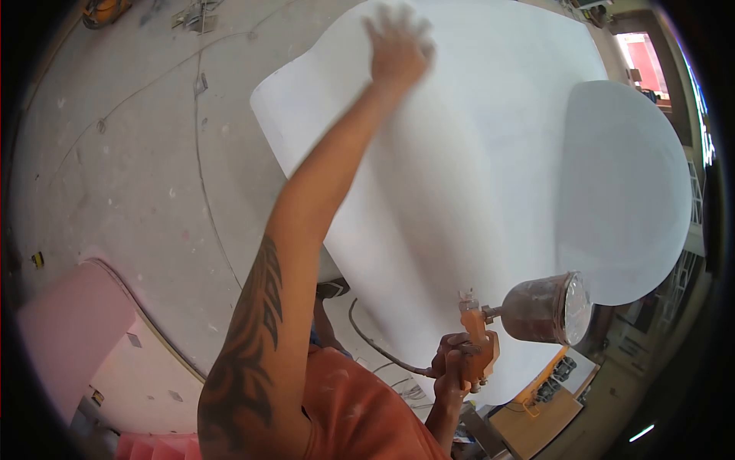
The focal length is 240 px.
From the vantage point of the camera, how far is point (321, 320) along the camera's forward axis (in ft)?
3.006

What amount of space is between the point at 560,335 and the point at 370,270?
46.9 cm

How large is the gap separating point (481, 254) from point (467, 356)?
0.235m

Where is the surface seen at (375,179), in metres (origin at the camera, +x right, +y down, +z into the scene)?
(0.023, -0.082, 0.467)

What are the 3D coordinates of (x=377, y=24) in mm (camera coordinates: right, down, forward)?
(24, -339, 303)

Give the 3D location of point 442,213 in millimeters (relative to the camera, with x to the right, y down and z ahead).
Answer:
(145, -13, 420)

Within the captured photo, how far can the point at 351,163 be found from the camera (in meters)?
0.307

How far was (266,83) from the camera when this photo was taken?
1.476 ft

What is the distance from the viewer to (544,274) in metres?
0.518

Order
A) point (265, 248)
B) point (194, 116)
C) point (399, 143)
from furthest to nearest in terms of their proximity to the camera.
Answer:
point (194, 116)
point (399, 143)
point (265, 248)

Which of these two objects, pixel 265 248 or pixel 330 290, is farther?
pixel 330 290

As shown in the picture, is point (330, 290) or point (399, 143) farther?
point (330, 290)

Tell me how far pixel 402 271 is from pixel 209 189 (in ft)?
3.298

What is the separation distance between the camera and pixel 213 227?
1016 millimetres

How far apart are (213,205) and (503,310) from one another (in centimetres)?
121.9

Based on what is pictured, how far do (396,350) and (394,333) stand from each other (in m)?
0.104

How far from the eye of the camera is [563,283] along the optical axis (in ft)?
0.509

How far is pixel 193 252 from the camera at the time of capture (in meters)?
1.005

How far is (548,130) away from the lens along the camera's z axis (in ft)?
1.424

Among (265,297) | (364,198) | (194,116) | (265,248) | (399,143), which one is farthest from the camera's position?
(194,116)

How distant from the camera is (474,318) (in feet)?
0.795

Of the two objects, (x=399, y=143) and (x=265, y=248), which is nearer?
(x=265, y=248)

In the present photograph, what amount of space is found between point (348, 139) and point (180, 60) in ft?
4.355
